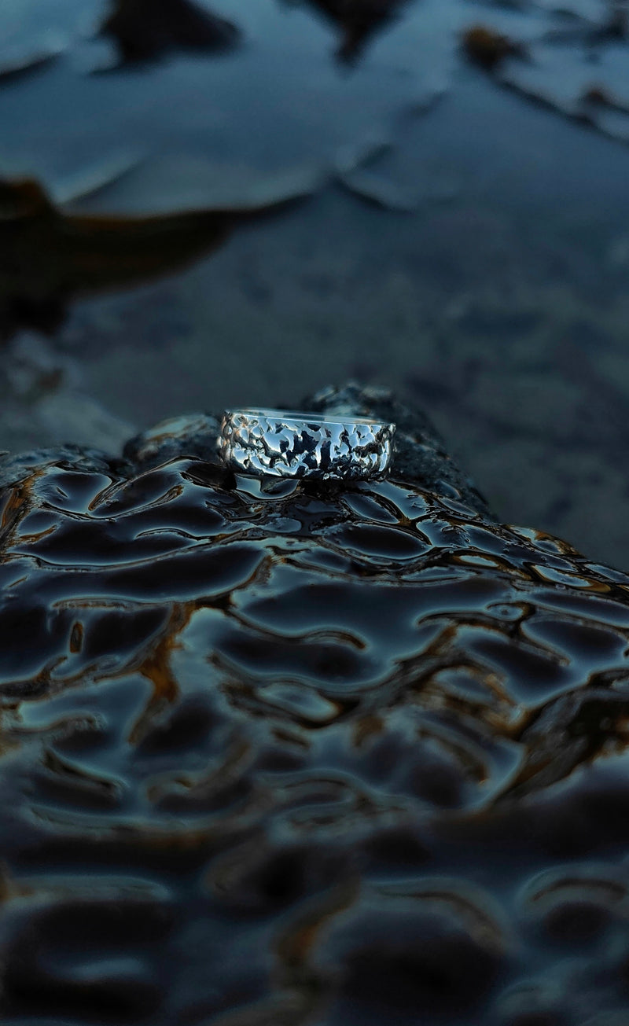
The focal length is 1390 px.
How long is the silver ring seen at (x=305, y=444) in reality in centimetres? Round it. Tell me briefly.
=> From one end to the other, the silver ring seen at (x=305, y=444) is roughly 2 cm.
